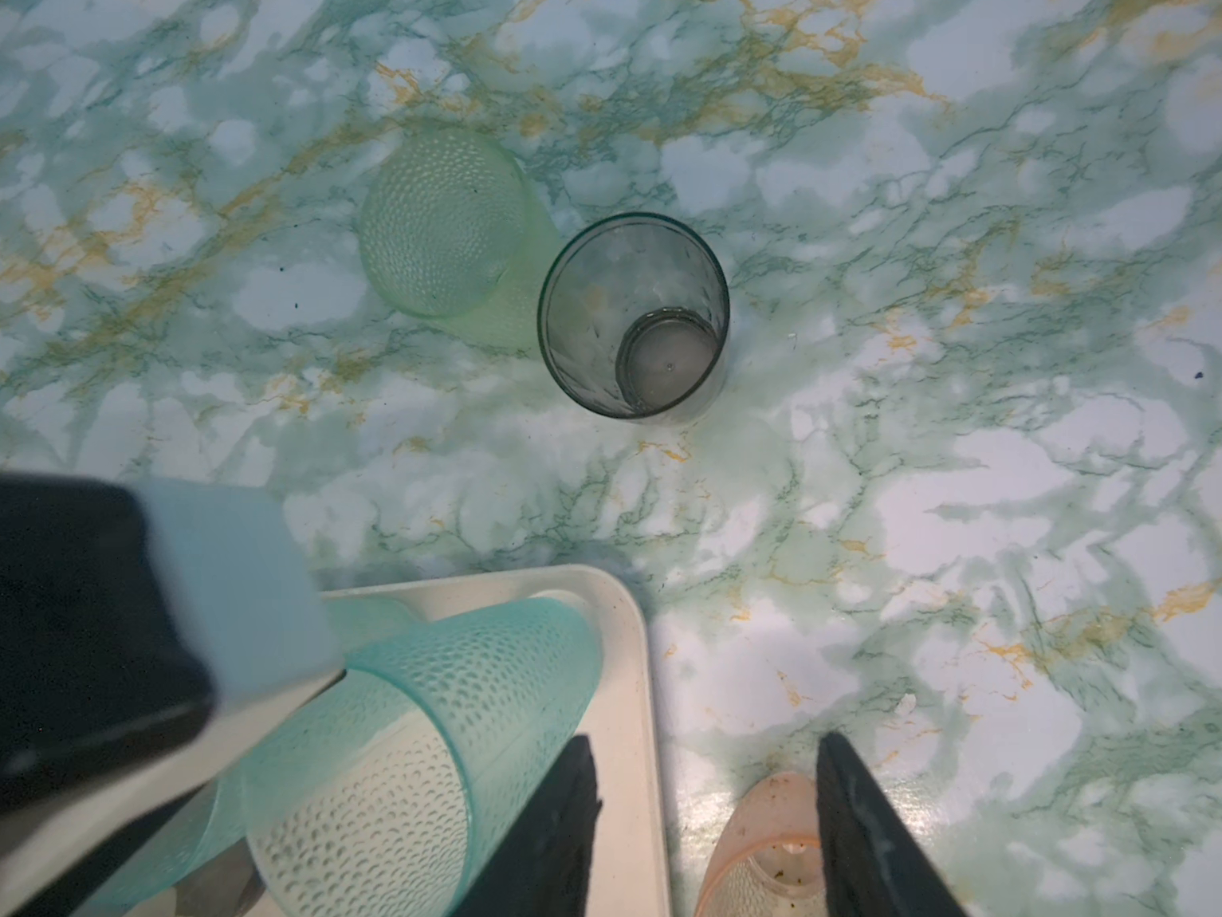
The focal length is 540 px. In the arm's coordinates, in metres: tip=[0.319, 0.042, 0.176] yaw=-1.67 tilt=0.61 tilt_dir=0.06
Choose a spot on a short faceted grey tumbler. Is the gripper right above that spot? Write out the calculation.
Short faceted grey tumbler: at (647, 326)
Spot straight below the gripper: (730, 623)
Offset right in the picture: about -0.042 m
Offset up in the picture: about 0.139 m
Picture right, in the arm's axes = (cos(yaw), sin(yaw)) = (cos(-1.67), sin(-1.67)) = (-0.099, -0.995)
Picture up, in the arm's axes = (-sin(yaw), cos(yaw)) = (0.995, -0.099)
Move = offset right * picture right + offset up * picture up = -0.042 * (-0.099, -0.995) + 0.139 * (0.995, -0.099) = (0.142, 0.028) m
New position = tip + move = (0.319, 0.042) + (0.142, 0.028) = (0.461, 0.070) m
Length of the move = sqrt(0.142^2 + 0.028^2) = 0.145 m
Lined up (within 0.02 m)? 0.145 >= 0.02, so no
